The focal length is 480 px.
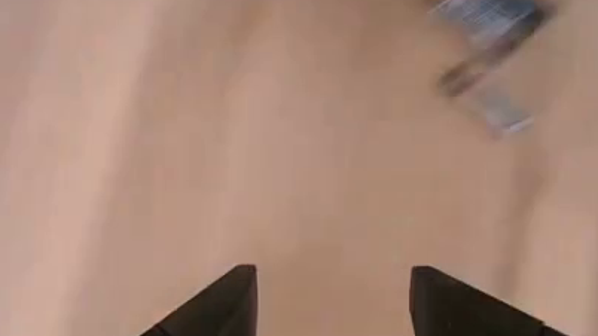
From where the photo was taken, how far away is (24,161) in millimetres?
212

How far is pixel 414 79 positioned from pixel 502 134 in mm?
48

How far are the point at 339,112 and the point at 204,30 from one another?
0.07 meters

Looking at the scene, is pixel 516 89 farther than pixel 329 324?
Yes

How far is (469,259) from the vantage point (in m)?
0.21

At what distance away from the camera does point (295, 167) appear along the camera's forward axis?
218mm

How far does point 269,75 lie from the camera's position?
224 mm

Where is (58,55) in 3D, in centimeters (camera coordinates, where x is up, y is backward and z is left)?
(5.0, -22.0, 10.8)

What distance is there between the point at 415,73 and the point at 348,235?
3.22 inches

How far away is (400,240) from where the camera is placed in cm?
21.5

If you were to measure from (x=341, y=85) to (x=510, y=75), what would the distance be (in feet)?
0.27

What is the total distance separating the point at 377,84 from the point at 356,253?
0.258ft

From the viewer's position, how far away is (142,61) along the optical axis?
222 mm

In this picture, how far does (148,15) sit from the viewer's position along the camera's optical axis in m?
0.23

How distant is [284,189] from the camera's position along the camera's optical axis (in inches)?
8.50

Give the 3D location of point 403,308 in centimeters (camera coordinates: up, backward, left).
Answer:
(-6.3, -21.0, -4.7)

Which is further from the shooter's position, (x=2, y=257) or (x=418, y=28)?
(x=418, y=28)

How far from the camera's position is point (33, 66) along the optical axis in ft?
0.72

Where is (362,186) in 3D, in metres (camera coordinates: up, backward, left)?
(-0.009, -0.218, -0.029)

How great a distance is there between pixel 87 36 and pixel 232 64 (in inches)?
2.64
